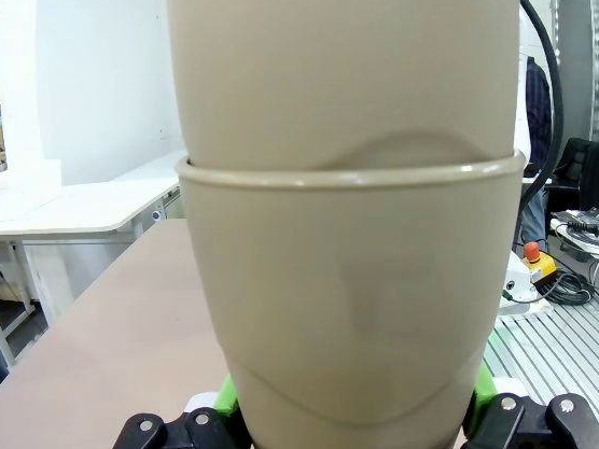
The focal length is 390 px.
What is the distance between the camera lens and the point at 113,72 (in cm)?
228.5

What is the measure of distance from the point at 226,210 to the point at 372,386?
1.79 inches

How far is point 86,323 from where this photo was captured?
0.518 metres

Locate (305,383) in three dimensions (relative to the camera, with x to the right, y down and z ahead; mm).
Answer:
(1, 33, 77)

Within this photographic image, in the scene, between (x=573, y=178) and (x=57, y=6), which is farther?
(x=573, y=178)

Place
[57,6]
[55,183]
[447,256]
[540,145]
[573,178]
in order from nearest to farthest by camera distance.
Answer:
[447,256] → [55,183] → [57,6] → [540,145] → [573,178]

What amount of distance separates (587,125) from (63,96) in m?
3.991

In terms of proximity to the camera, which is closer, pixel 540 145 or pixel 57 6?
pixel 57 6

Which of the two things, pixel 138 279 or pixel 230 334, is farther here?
pixel 138 279

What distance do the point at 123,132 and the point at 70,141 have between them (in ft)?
2.139

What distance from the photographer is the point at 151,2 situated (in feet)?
8.935

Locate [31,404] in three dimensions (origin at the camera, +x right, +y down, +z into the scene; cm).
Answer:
(-31.6, 20.6, 34.5)

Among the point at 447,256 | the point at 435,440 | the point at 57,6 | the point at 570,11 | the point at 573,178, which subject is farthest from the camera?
the point at 570,11

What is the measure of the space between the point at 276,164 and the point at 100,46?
2.619 m

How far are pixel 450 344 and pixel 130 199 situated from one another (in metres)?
1.343

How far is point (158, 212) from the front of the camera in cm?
134.2

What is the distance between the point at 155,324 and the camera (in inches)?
20.47

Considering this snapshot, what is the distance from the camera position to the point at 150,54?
111.44 inches

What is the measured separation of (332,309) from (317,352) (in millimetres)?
11

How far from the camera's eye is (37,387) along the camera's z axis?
0.376 metres

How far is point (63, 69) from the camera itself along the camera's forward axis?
172.2 centimetres

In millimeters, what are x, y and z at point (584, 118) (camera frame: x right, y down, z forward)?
(2571, -985, 2789)

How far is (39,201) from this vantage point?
1.252 meters
